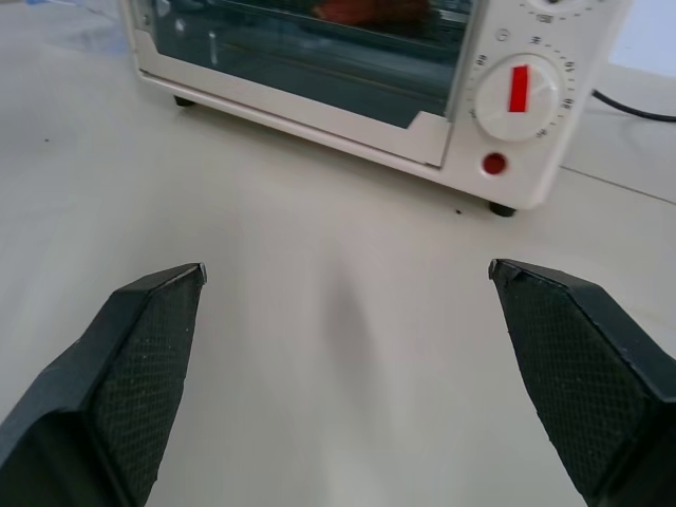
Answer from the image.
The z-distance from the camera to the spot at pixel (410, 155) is 0.259 metres.
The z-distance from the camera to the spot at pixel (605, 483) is 0.063 metres.
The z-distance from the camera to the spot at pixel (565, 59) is 0.204 metres.
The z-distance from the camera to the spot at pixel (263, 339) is 0.191 metres.
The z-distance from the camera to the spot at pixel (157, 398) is 0.073 metres.
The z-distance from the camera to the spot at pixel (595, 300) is 0.072 metres.
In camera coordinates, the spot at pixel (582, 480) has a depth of 0.068 metres.
